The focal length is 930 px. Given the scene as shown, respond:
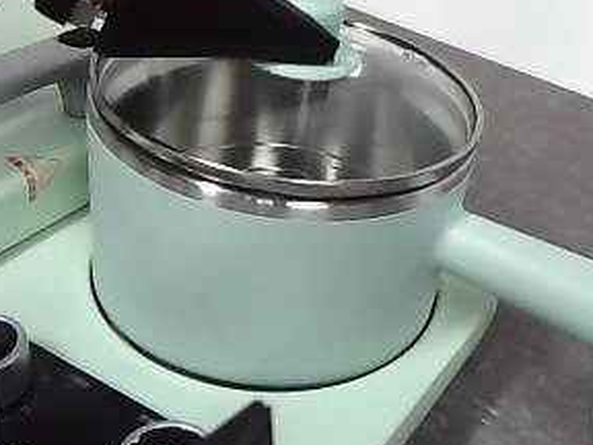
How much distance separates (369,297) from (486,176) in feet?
0.958

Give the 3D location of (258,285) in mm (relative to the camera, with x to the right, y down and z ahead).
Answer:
(-13, 22, 338)

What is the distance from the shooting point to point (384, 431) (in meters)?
0.358

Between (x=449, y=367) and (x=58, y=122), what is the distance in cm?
20.6

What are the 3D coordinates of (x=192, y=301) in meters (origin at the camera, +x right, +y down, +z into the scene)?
(-0.038, 0.029, 0.350)

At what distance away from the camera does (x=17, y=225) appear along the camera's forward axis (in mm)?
416

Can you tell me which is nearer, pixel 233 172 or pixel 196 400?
pixel 233 172

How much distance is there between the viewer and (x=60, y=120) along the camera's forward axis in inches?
17.21

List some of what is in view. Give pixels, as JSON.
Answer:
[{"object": "round glass lid", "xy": [373, 79]}]

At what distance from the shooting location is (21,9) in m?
0.538

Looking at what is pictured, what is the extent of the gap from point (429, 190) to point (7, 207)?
18.2 centimetres

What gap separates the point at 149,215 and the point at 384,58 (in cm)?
13.7

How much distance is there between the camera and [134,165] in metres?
0.335

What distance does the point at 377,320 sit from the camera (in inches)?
14.34

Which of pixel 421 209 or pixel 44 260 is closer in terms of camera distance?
pixel 421 209

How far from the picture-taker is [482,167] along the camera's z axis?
62.6 cm

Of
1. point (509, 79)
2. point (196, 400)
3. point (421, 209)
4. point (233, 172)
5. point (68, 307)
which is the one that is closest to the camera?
point (233, 172)

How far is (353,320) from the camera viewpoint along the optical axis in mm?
356
